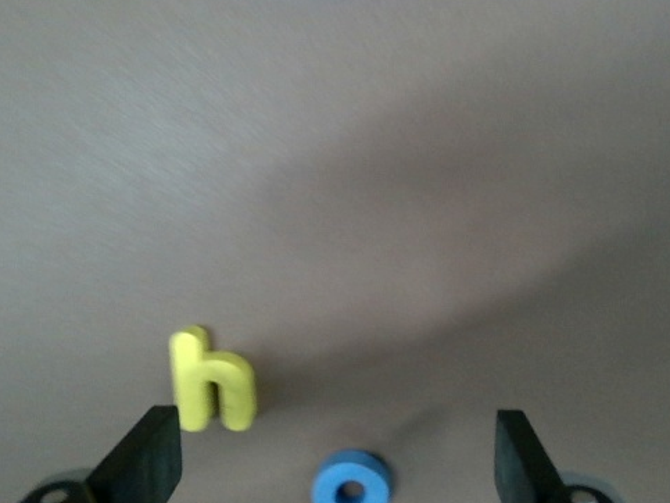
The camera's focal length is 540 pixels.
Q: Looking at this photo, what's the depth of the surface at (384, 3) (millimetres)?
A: 156 mm.
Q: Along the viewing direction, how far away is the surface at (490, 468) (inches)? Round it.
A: 7 in.
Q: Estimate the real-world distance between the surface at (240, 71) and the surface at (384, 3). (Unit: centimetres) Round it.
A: 5 cm.
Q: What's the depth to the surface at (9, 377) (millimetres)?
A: 190 mm.
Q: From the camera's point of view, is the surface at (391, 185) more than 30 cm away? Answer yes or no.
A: No.
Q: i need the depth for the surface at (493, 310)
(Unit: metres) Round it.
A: 0.17 m.
